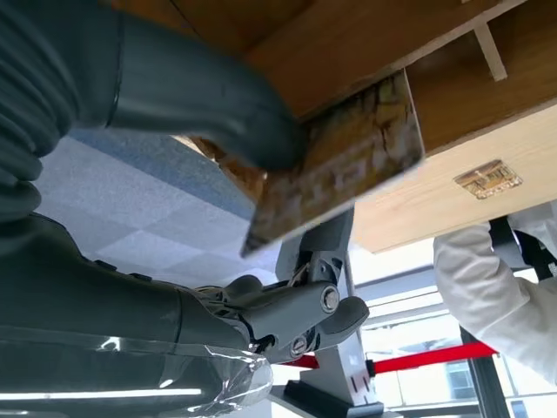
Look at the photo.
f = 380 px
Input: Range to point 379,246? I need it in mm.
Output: 583 millimeters
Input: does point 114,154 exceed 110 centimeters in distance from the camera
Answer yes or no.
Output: Yes
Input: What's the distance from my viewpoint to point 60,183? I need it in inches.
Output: 72.3 inches
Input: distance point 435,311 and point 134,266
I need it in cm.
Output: 274.4 centimeters
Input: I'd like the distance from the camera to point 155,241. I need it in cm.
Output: 246.4 centimeters
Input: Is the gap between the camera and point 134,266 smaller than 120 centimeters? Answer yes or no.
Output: No
